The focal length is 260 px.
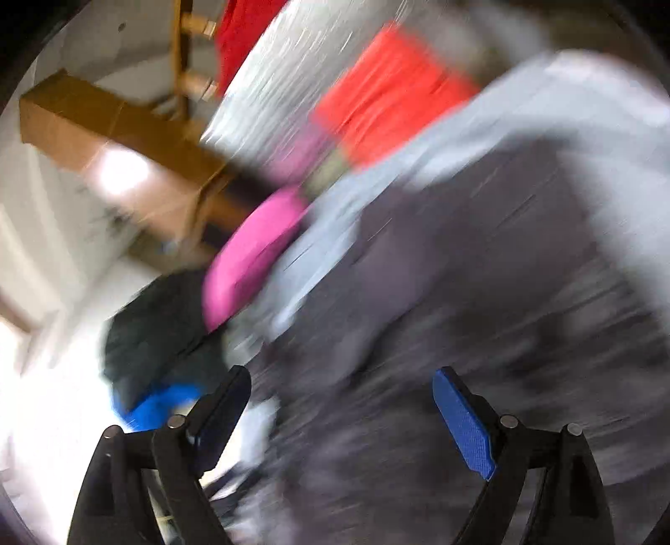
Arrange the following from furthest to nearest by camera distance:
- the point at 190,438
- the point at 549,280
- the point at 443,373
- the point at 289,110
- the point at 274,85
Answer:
the point at 289,110 → the point at 274,85 → the point at 549,280 → the point at 443,373 → the point at 190,438

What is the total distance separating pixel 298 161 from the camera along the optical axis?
912mm

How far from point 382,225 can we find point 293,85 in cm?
70.8

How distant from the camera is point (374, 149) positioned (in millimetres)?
592

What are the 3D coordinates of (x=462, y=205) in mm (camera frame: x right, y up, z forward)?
(125, 92, 230)

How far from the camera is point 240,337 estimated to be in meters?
0.770

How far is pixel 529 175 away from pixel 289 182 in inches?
38.86

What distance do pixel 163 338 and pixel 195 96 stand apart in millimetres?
991

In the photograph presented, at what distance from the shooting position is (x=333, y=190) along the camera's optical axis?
0.595 metres

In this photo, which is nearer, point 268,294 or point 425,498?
point 425,498

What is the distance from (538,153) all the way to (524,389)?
7.73 inches

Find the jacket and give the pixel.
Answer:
(461,336)

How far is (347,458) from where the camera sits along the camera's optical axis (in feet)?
0.648

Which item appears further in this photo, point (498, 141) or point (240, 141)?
point (240, 141)

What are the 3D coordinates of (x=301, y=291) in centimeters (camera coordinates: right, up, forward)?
(-8.6, 1.0, 57.6)

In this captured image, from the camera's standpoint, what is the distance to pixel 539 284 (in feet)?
0.425

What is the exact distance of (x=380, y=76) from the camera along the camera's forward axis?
51.3 centimetres

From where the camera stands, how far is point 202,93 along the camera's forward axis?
0.700 meters
